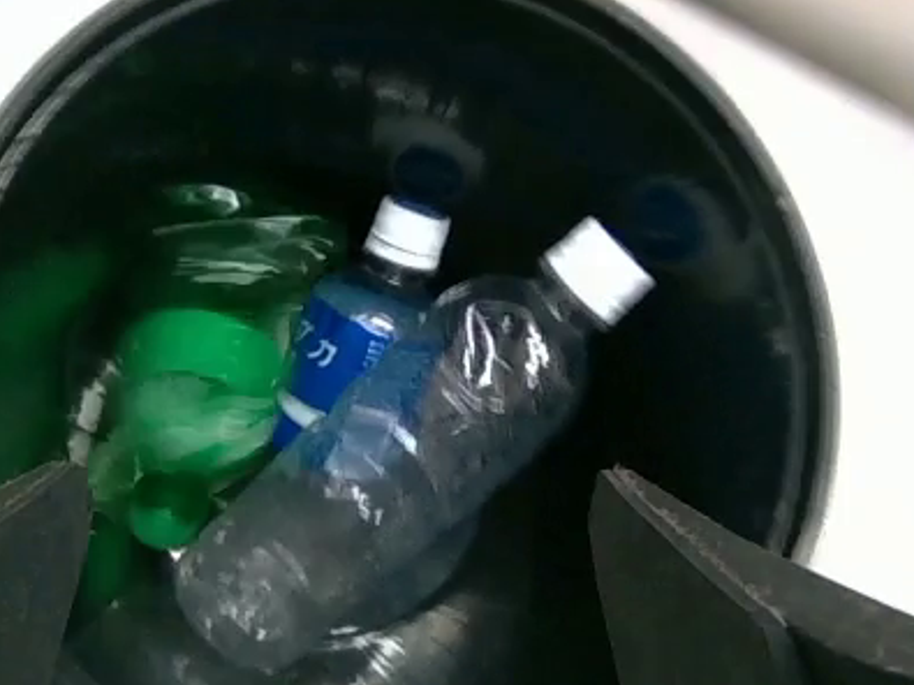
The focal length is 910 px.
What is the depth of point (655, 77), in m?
0.27
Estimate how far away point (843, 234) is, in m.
0.57
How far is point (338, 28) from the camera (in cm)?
28.5
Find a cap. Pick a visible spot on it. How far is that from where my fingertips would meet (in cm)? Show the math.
Where the fingertips would meet: pixel (333, 488), depth ≈ 14.9 cm
Cap: pixel (586, 260), depth ≈ 30.6 cm
Forward = object depth - fingertip depth = 30.6 - 14.9 = 15.7 cm
Right of the fingertips ≈ 8.0 cm
Down from the fingertips ≈ -5.9 cm
Total distance = sqrt(forward^2 + right^2 + down^2) = sqrt(15.7^2 + 8.0^2 + (-5.9)^2) = 18.6 cm
